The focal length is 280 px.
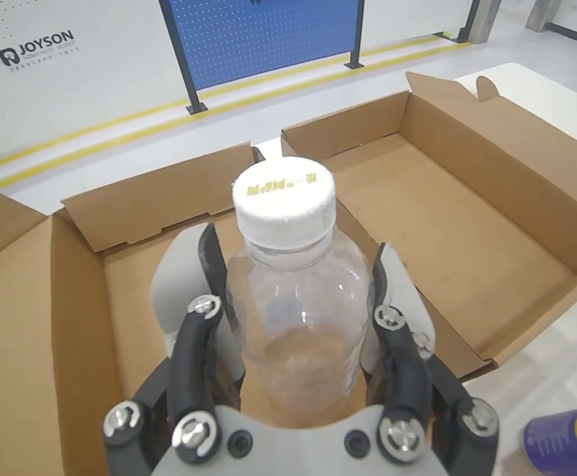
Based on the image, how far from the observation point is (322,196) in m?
0.09

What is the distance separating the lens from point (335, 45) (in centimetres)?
238.9

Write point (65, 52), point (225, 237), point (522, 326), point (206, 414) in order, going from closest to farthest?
1. point (206, 414)
2. point (522, 326)
3. point (225, 237)
4. point (65, 52)

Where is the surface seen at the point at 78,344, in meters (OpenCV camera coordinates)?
(-0.167, 0.084, 0.218)

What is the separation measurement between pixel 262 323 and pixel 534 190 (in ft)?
1.16

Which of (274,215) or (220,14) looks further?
(220,14)

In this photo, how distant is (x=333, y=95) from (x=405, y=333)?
2.41m

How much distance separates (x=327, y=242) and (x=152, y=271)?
0.873 feet

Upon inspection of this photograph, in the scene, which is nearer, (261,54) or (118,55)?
(118,55)

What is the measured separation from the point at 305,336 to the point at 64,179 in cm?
214.2

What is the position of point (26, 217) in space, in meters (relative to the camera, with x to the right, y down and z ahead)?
(-0.254, -0.021, 0.268)

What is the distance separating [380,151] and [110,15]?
203.0cm

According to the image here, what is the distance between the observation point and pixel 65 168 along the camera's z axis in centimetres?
177.0

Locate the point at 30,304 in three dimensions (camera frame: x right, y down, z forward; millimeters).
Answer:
(-211, 54, 223)

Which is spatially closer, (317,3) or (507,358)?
(507,358)

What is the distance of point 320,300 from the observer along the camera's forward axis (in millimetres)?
102

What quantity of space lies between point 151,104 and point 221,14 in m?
0.78

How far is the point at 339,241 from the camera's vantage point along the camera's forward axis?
0.11 metres

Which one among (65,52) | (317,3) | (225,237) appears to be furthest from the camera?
(317,3)

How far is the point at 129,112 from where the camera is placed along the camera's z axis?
2.02 metres

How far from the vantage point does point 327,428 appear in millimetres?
60

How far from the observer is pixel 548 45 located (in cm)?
280.3

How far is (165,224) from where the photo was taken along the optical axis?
327 millimetres
